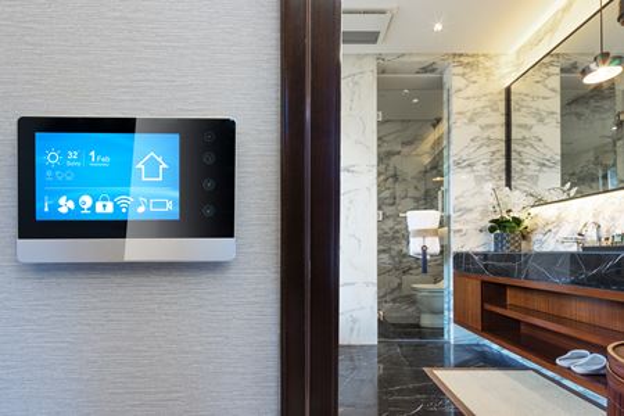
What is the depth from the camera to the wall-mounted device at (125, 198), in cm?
32.3
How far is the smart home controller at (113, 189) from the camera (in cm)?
32.3
